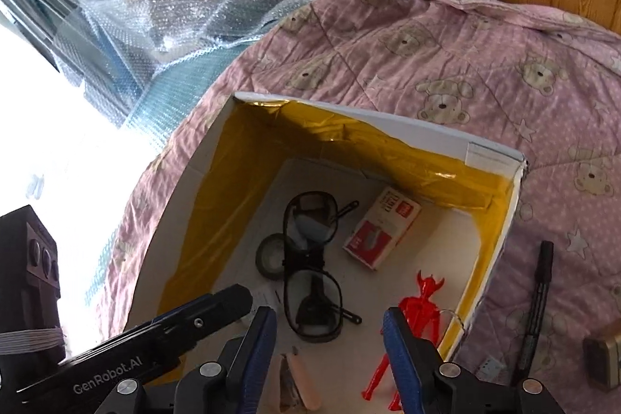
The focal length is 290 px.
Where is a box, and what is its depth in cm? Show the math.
Position in the image: (391, 214)
Edges: (359, 260), (405, 196)
Size in pixels = √((405 − 359)² + (260 − 196)²) = 79 px
True size ≈ 6.9 cm
Depth = focal length × true size ÷ size in pixels = 290 × 6.9 ÷ 79 = 25.3 cm
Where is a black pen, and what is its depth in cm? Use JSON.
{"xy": [543, 274], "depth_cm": 19.1}
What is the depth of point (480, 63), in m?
0.244
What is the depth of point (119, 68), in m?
0.581
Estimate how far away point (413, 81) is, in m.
0.273
